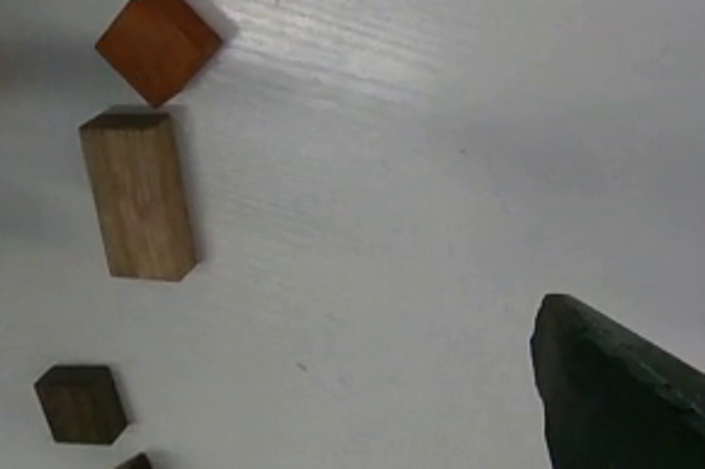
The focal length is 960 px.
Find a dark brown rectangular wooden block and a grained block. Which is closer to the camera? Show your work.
Dark brown rectangular wooden block: at (81, 402), depth ≈ 38.9 cm
Grained block: at (130, 147), depth ≈ 32.8 cm
Compare the depths: 32.8 < 38.9
Closer: grained block
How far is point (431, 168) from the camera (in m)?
0.307
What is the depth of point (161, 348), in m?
0.379
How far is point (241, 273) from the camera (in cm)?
35.0
